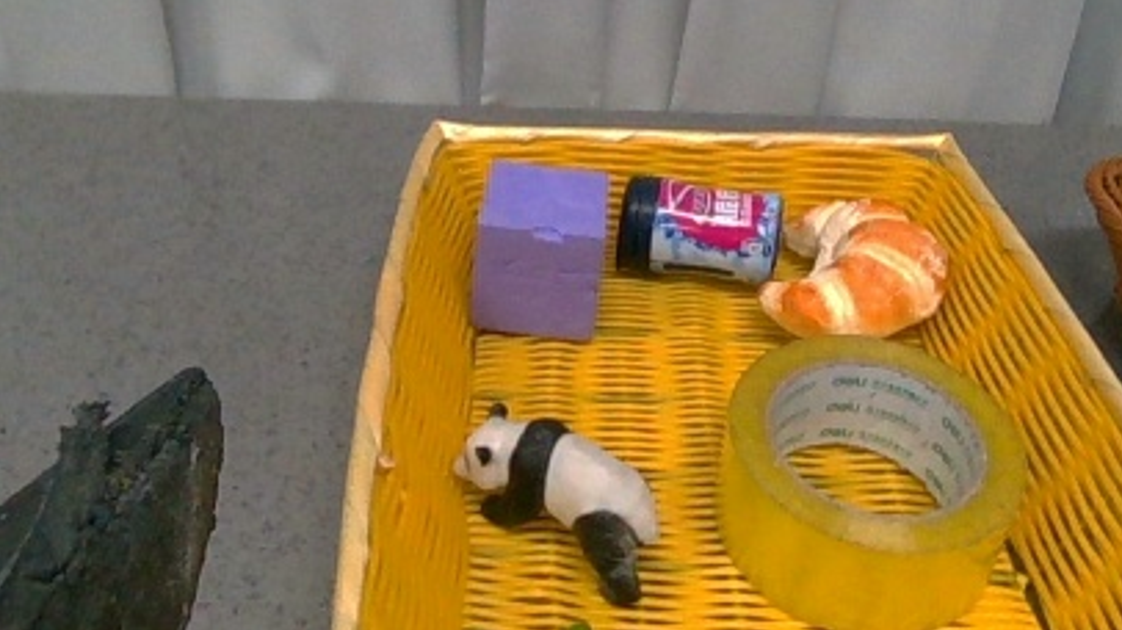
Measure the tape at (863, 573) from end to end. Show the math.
Real span ~ 9.9 cm
Edge pixels: (729, 441), (1004, 533)
Apparent span = sqrt((1004 - 729)**2 + (533 - 441)**2) = 290 px
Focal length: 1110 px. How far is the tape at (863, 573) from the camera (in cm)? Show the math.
Distance = focal length * real span / apparent span = 1110 * 9.9 / 290 = 37.9 cm
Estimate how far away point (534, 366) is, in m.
0.509
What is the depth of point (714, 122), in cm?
72.9
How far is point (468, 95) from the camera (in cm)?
72.9
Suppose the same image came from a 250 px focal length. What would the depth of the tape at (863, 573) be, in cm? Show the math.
Distance = focal length * real span / apparent span = 250 * 9.9 / 290 = 8.5 cm
